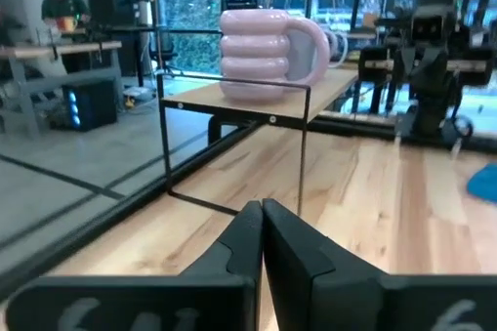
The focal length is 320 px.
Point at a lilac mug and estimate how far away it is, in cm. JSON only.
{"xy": [256, 43], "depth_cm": 37.1}
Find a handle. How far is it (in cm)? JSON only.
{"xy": [301, 23], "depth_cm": 36.1}
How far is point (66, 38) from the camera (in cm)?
325.8
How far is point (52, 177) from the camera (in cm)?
240.1
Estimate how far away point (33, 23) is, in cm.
306.1
